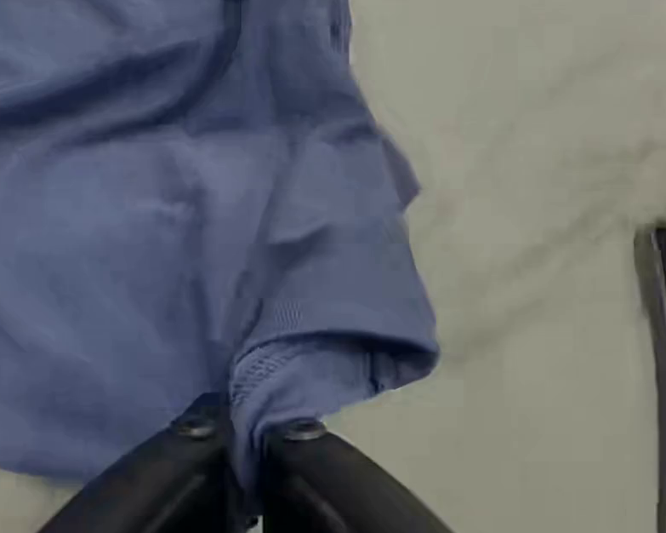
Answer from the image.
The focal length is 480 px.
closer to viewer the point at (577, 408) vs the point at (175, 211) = The point at (175, 211)
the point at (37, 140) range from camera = 16.0 cm
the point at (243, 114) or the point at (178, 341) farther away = The point at (243, 114)
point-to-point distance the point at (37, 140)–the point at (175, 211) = 7.2 cm
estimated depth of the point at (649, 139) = 26.7 cm
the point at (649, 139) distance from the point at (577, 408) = 19.0 cm
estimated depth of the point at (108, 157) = 15.7 cm
